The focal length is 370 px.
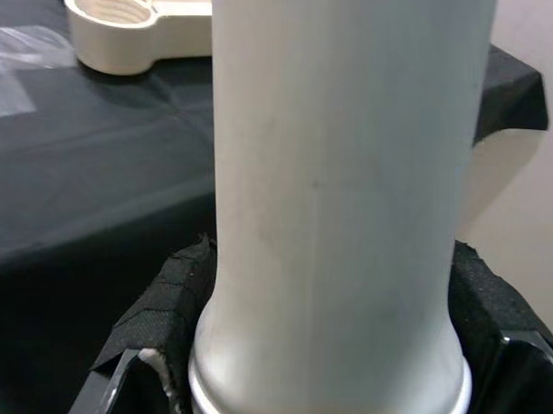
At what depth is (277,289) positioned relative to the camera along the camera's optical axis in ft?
0.181

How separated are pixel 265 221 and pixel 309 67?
0.023m

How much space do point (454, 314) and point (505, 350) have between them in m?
0.013

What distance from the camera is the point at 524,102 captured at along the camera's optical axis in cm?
55.7

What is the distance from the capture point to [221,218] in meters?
0.061

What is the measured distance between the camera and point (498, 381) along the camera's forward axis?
0.062 metres

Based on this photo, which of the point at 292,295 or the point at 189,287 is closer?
the point at 292,295

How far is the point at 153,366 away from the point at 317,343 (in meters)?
0.027

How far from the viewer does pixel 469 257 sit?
0.077 metres

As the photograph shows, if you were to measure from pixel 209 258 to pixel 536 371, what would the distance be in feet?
0.216

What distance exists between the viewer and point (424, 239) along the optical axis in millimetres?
55

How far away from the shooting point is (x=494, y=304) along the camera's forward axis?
6.5 cm

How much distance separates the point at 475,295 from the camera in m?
0.068

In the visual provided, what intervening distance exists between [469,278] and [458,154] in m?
0.030

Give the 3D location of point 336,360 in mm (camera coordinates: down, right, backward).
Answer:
(23, 9, -56)

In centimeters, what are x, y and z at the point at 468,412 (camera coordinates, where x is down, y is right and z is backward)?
(3.7, 3.5, -6.5)

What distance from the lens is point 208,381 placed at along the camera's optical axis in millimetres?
63

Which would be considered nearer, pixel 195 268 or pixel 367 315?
pixel 367 315

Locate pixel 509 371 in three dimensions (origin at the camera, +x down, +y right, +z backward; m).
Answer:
(0.028, 0.039, -0.060)

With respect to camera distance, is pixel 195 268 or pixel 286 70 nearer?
pixel 286 70

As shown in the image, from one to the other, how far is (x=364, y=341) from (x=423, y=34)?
0.044 metres
